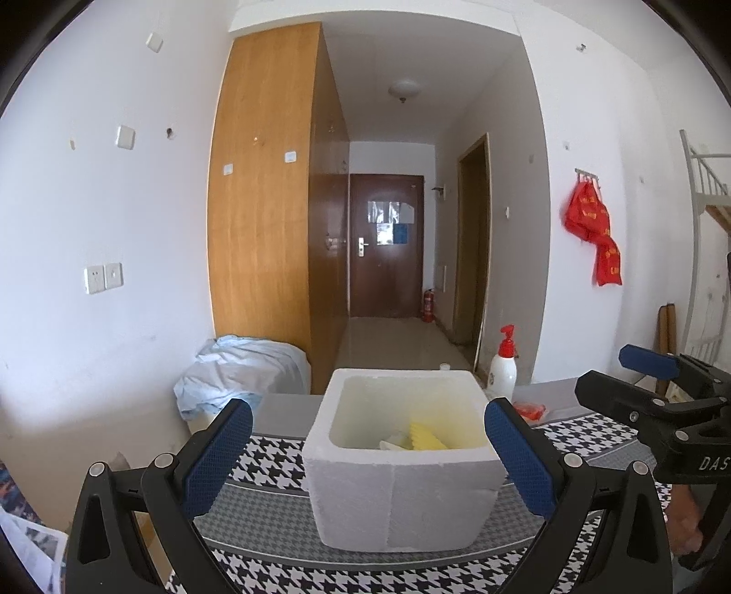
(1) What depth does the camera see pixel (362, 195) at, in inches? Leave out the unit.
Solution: 141.9
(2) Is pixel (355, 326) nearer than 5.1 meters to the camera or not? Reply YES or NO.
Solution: YES
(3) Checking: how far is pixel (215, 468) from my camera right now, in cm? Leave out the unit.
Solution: 7.4
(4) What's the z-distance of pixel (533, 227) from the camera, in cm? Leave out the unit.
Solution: 136.8
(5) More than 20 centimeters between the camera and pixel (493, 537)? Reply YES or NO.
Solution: YES
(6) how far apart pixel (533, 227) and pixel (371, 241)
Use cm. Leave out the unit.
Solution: 262.0
